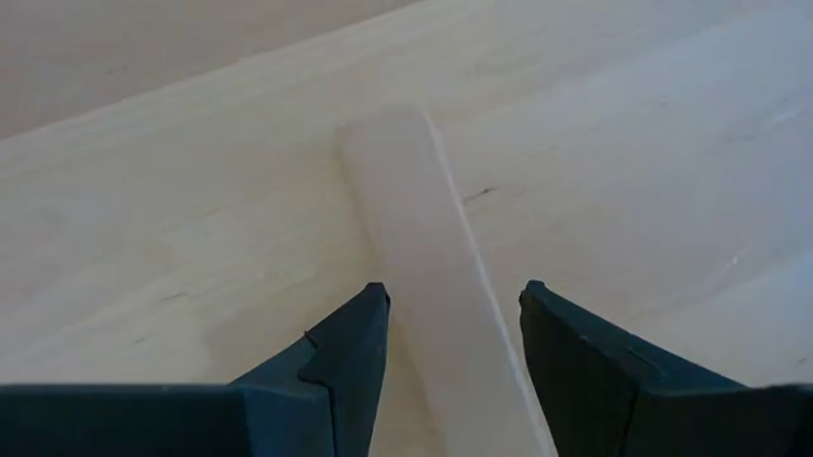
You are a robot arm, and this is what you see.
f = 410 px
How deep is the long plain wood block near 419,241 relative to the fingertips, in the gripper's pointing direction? 35 mm.
